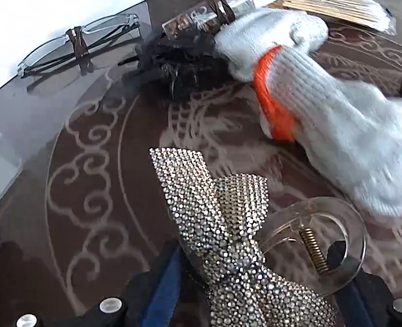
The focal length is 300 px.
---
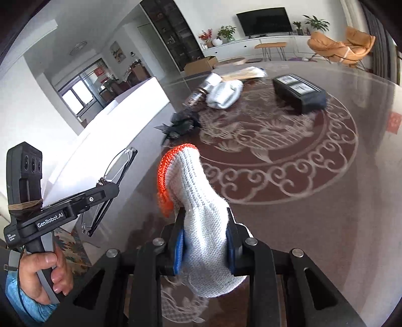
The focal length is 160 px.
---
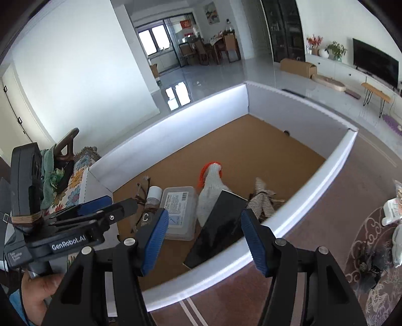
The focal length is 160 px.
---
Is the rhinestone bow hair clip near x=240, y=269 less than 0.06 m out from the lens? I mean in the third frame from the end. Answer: no
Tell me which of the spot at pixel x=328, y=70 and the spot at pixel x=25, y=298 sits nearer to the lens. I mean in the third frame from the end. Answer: Looks like the spot at pixel x=25, y=298.
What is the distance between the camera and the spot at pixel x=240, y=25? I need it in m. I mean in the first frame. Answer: Around 0.184 m.
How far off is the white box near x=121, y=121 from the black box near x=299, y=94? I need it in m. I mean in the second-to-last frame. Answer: Roughly 0.391 m in a straight line.
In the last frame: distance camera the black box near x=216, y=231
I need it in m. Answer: 0.166 m from the camera.
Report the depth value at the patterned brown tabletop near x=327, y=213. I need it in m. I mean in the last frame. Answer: It's about 0.183 m away.
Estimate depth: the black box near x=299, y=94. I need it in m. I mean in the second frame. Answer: 0.172 m.
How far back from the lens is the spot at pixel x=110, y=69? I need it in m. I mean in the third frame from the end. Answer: Roughly 0.230 m.
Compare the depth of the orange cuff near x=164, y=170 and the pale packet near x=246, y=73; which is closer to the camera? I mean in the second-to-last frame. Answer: The orange cuff, it seems.
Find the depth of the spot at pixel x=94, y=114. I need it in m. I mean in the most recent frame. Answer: 1.452 m, roughly.
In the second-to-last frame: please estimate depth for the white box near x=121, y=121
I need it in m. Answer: 0.343 m from the camera.
